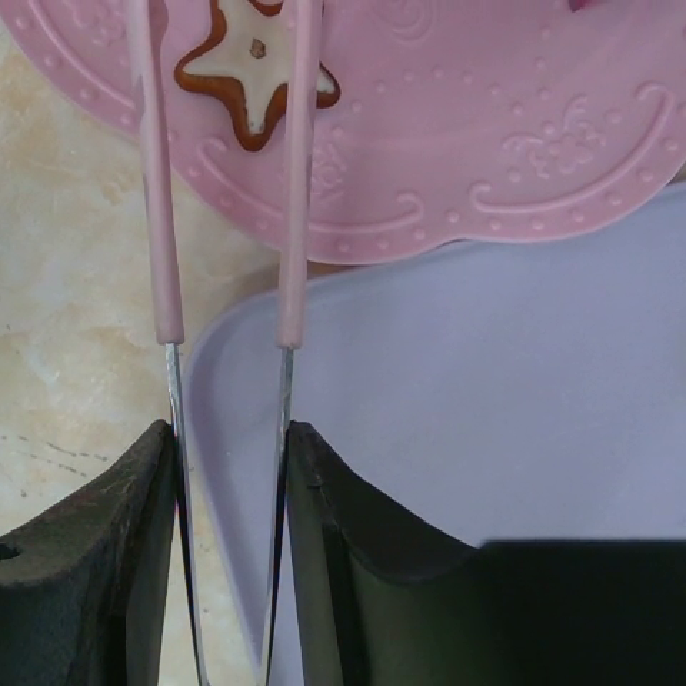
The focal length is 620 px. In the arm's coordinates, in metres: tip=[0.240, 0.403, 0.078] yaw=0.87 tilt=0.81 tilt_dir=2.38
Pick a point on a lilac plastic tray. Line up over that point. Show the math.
Lilac plastic tray: pixel (502, 392)
Going straight down, the gripper lands at: (227, 397)
Error right in the picture ≈ 0.095 m
Error up in the picture ≈ 0.003 m
Picture right, in the arm's axes = (cos(yaw), sin(yaw)) = (cos(0.87), sin(0.87)) = (0.645, 0.764)
Picture up, in the arm's axes = (-sin(yaw), cos(yaw)) = (-0.764, 0.645)
Move = error right * picture right + error up * picture up = 0.095 * (0.645, 0.764) + 0.003 * (-0.764, 0.645) = (0.059, 0.075) m
New position = tip + move = (0.240, 0.403) + (0.059, 0.075) = (0.299, 0.478) m
Length of the move = sqrt(0.059^2 + 0.075^2) = 0.095 m
Lined up already (within 0.02 m)? 0.095 >= 0.02, so no
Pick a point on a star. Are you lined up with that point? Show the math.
Star: pixel (236, 67)
Going straight down, the gripper lands at: (227, 397)
Error right in the picture ≈ 0.001 m
Error up in the picture ≈ 0.101 m
Picture right, in the arm's axes = (cos(yaw), sin(yaw)) = (cos(0.87), sin(0.87)) = (0.645, 0.764)
Picture up, in the arm's axes = (-sin(yaw), cos(yaw)) = (-0.764, 0.645)
Move = error right * picture right + error up * picture up = 0.001 * (0.645, 0.764) + 0.101 * (-0.764, 0.645) = (-0.077, 0.066) m
New position = tip + move = (0.240, 0.403) + (-0.077, 0.066) = (0.163, 0.469) m
Length of the move = sqrt((-0.077)^2 + 0.066^2) = 0.101 m
Lined up (within 0.02 m)? 0.101 >= 0.02, so no
